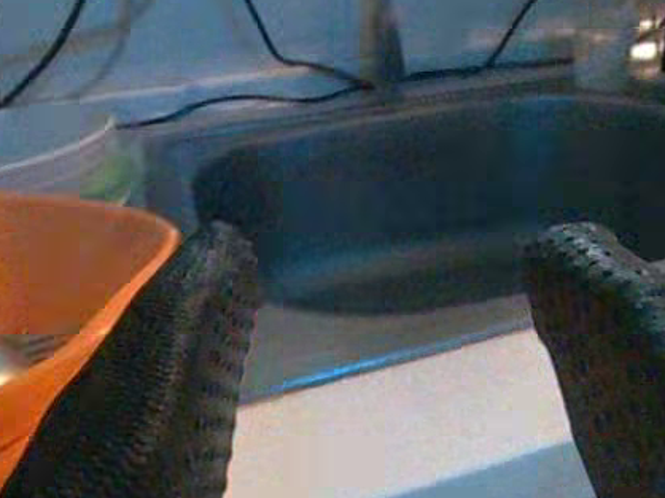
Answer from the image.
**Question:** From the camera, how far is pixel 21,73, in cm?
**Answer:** approx. 60.5 cm

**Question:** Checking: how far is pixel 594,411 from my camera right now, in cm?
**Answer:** approx. 8.1 cm

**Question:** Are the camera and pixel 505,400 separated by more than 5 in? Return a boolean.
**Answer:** true

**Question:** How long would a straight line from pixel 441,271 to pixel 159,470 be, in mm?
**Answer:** approx. 635 mm

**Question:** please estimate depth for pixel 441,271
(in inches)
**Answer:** approx. 26.9 in

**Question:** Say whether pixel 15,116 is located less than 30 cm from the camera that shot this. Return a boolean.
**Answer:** false

